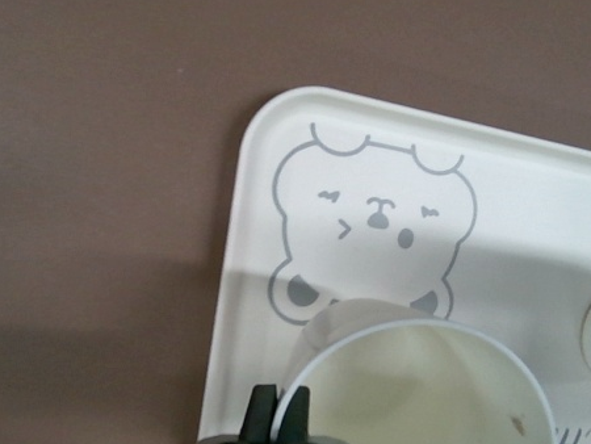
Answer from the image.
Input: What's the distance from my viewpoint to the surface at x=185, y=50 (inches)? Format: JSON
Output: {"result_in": 8.5}
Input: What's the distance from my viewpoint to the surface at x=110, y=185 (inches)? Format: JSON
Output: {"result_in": 8.3}
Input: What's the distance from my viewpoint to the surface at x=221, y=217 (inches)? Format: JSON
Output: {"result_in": 8.7}
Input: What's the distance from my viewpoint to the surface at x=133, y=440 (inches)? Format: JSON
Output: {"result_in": 8.5}
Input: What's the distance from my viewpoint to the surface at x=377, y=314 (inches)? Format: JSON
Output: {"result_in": 6.6}
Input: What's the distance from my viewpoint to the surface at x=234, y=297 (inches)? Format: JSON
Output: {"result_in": 8.7}
